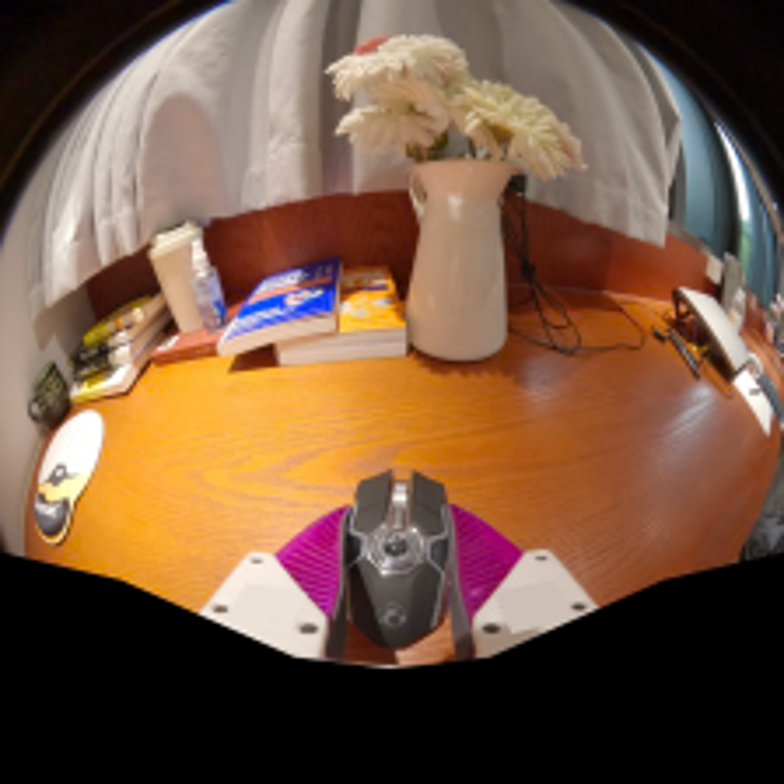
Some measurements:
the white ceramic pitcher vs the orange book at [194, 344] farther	orange book
